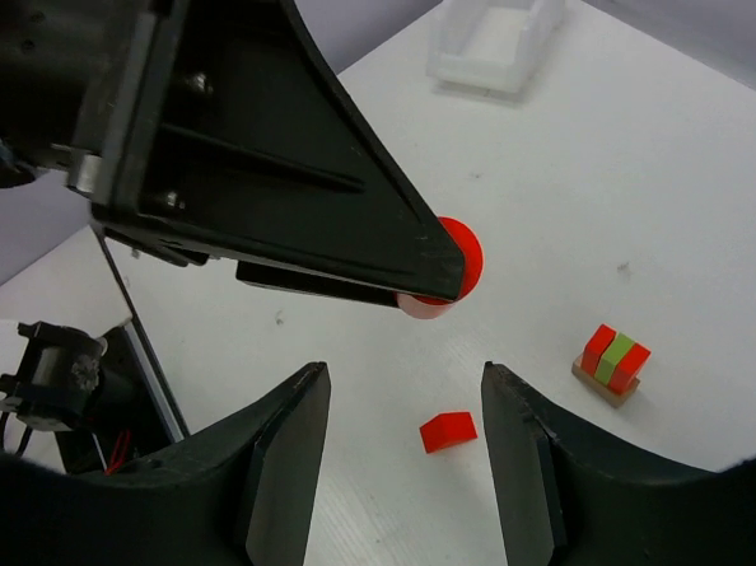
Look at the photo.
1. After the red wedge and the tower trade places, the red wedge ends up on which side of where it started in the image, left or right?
Right.
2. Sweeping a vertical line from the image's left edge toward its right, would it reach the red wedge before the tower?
Yes.
